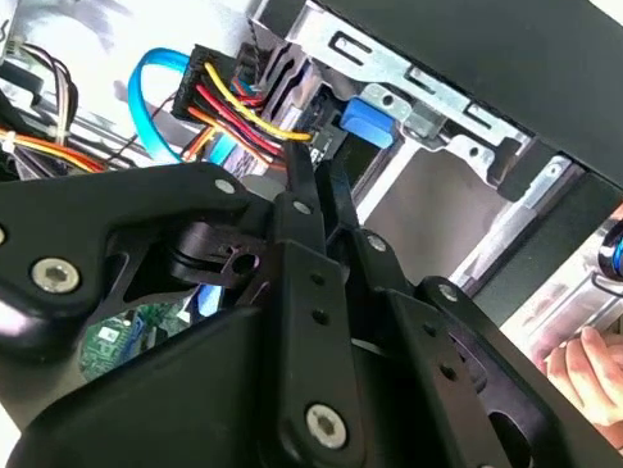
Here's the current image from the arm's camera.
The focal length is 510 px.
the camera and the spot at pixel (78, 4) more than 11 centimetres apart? yes
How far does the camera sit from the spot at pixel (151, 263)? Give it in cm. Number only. 10.9
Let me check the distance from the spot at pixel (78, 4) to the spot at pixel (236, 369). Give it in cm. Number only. 27.2
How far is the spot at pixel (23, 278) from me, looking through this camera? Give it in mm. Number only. 66
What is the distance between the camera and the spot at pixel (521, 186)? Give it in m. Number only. 0.168
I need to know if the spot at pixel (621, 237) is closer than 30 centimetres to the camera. no
